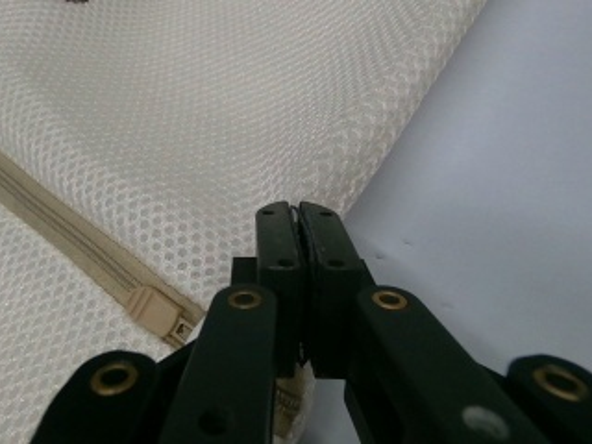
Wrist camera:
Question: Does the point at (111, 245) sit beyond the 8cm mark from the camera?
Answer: yep

